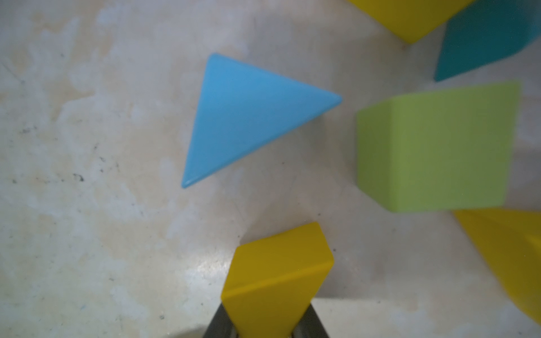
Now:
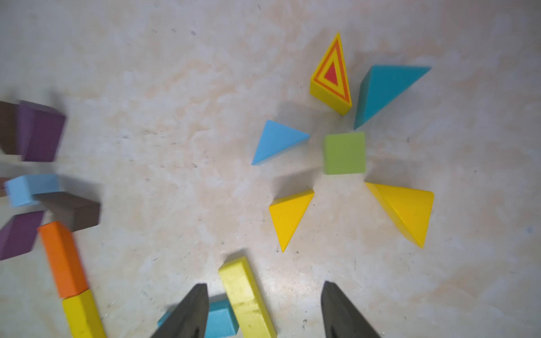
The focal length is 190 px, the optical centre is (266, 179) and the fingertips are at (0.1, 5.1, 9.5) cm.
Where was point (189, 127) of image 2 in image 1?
[48, 92]
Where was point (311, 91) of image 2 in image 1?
out of view
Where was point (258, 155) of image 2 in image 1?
[193, 162]
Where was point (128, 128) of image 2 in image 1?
out of view
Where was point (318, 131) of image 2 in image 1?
[347, 86]
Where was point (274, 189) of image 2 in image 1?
[250, 222]
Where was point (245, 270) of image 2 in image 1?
out of view
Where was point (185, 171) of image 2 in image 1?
[63, 190]
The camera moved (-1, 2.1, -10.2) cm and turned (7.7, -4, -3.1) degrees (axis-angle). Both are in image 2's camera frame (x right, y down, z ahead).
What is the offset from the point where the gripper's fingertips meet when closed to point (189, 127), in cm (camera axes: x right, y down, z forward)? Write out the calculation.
In image 1: (48, 92)
Lens distortion: small
With the camera's turn undone = (48, 92) rotated by (-7.7, 4, 3.1) degrees = (90, 116)
Shift in x = 90 - 189 = -99 px
Pixels from centre = 90 - 266 = -176 px
Depth = (focal length * move right - pixels from centre * move ahead) / shift = (190 * (-1) - (-176) * (-10.2)) / (-99) = (-190 - 1795.2) / (-99) = -1985.2 / (-99) = 20.1 cm
Right of the camera ≈ -8.2 cm
Down from the camera ≈ -5.1 cm
From the fingertips = (right, down, depth) - fingertips = (-8.2, -5.1, 20.1) - (0.1, 5.1, 9.5) = (-8.3, -10.2, 10.6) cm
Between the fingers? no
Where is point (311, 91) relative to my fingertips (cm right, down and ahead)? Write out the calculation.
In image 1: out of view, so can't triangulate
Depth ≈ 16.6 cm
Right of the camera ≈ 3.9 cm
Down from the camera ≈ -7.2 cm
From the fingertips = (right, down, depth) - fingertips = (3.9, -7.2, 16.6) - (0.1, 5.1, 9.5) = (3.8, -12.3, 7.1) cm
Between the fingers? no
